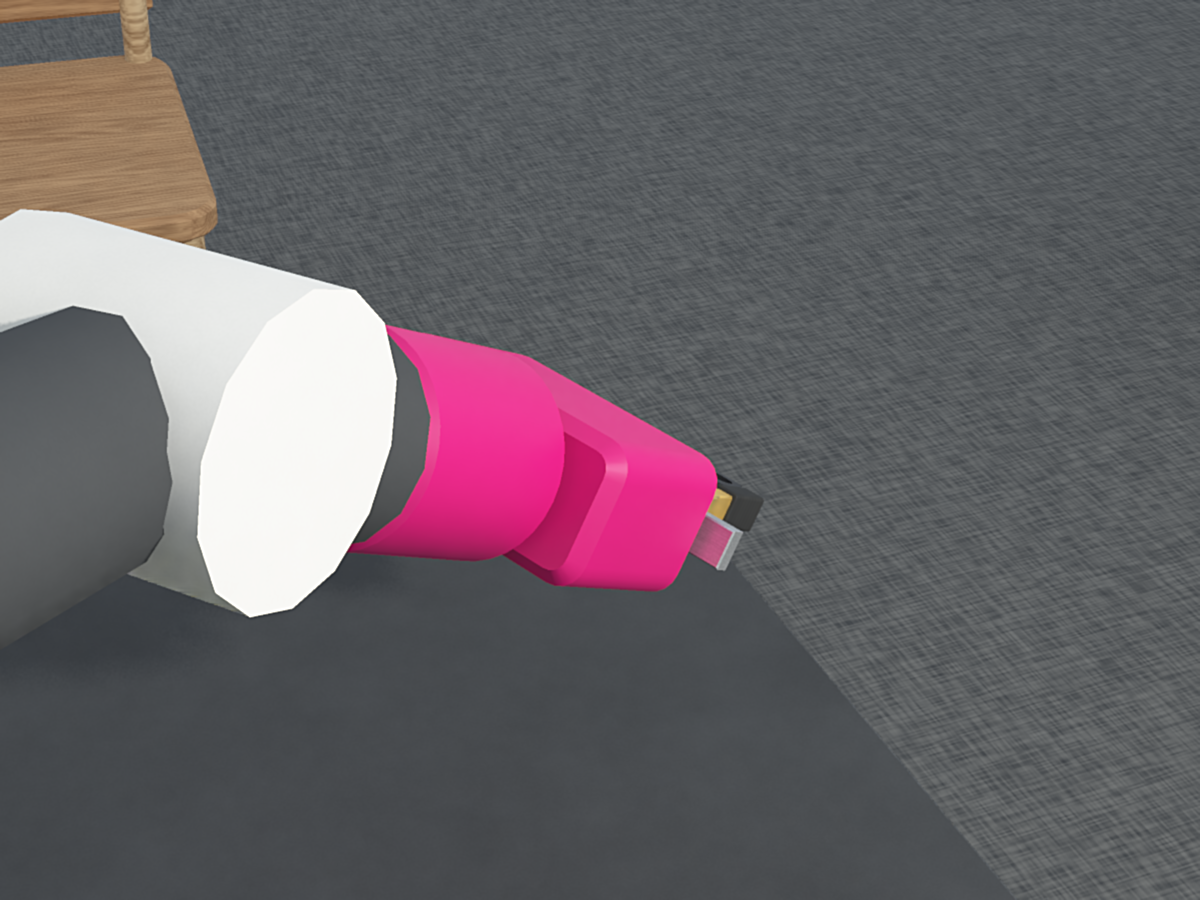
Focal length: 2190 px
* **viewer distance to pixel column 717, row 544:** 0.66 meters
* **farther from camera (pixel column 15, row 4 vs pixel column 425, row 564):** pixel column 15, row 4
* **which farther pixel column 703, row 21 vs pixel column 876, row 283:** pixel column 703, row 21
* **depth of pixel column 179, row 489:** 0.47 meters
